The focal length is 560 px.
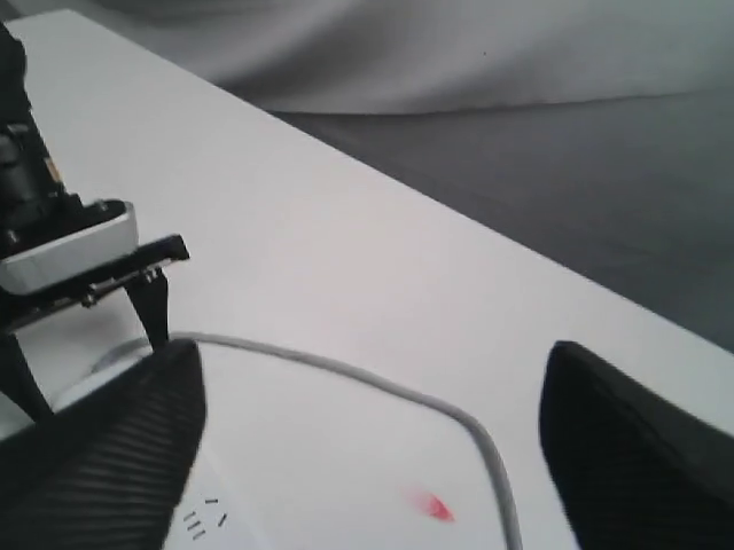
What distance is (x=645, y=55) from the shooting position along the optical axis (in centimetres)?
68.3

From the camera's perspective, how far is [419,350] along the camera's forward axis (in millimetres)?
475

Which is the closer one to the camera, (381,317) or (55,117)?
(381,317)

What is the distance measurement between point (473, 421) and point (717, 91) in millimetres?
507

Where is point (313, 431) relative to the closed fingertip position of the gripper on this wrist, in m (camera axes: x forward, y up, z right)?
(0.291, -0.100, -0.039)

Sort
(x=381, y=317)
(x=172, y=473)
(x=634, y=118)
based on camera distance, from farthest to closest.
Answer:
(x=634, y=118) > (x=381, y=317) > (x=172, y=473)

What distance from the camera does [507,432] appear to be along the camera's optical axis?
0.425 metres

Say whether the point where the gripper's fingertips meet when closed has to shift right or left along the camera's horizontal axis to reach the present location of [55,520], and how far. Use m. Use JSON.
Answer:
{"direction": "left", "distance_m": 0.033}

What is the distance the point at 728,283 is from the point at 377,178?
19.92 inches

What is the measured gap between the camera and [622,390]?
0.094 meters

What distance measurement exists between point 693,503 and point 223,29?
3.146ft

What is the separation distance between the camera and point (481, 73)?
0.807 metres

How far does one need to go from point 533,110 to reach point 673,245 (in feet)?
0.874

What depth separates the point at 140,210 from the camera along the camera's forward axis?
575 millimetres

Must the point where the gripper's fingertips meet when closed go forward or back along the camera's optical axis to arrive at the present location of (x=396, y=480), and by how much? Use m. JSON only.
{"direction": "forward", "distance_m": 0.270}

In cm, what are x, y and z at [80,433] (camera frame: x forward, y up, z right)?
(7.7, -2.5, -3.9)

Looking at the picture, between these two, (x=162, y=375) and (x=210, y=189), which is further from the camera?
(x=210, y=189)

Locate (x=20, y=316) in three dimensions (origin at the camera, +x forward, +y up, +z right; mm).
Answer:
(354, -43, -215)

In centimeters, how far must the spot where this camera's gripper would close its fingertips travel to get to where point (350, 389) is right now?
32.9

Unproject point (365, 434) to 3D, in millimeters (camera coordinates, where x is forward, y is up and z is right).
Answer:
(412, -137, 0)

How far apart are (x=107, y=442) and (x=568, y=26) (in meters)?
0.760

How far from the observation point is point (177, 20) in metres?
0.926

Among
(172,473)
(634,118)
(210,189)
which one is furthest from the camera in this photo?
(634,118)

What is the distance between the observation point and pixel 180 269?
0.517 metres

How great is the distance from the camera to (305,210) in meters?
0.602

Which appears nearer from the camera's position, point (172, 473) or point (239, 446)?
point (172, 473)

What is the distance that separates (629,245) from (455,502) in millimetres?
565
